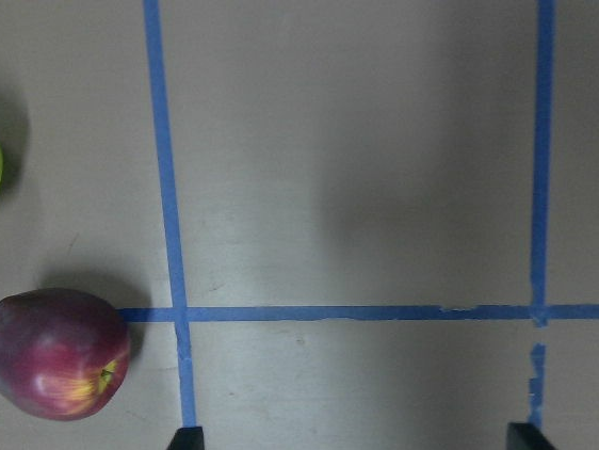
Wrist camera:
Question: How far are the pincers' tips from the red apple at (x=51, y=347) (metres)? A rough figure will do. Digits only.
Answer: 0.18

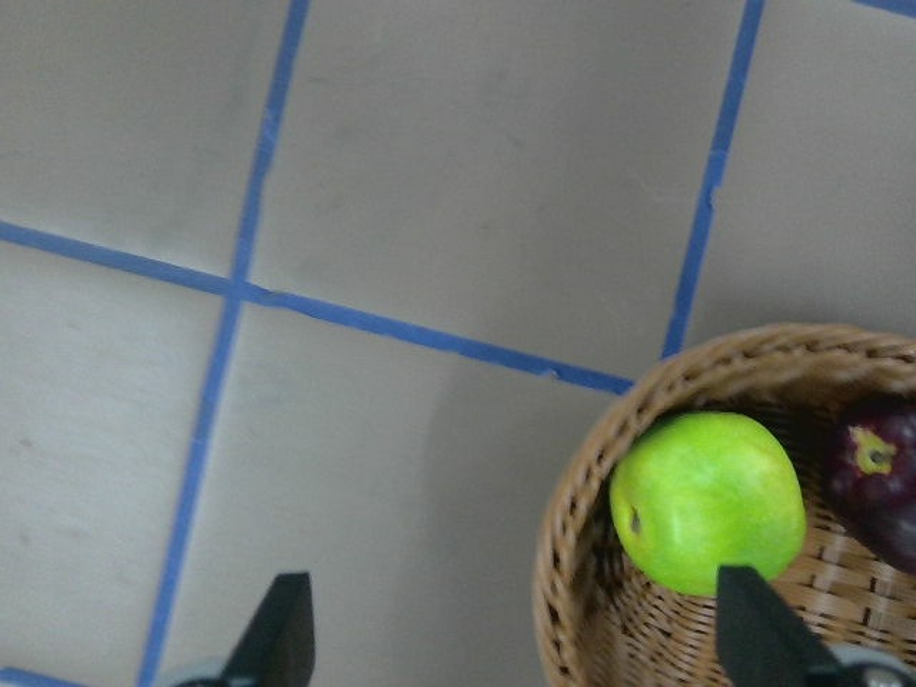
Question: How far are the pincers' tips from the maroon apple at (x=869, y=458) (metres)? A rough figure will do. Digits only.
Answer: 0.22

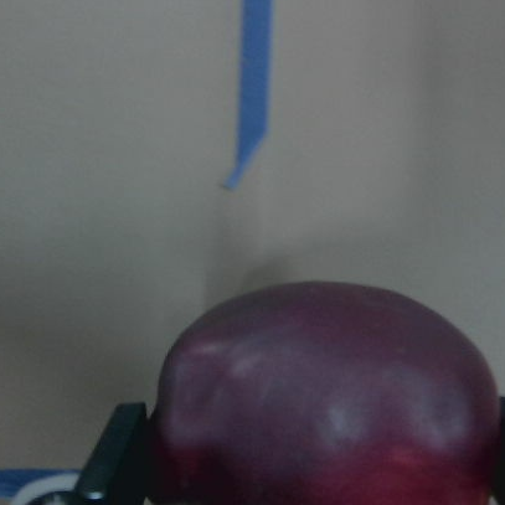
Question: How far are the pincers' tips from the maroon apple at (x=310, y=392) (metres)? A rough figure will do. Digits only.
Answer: 0.03

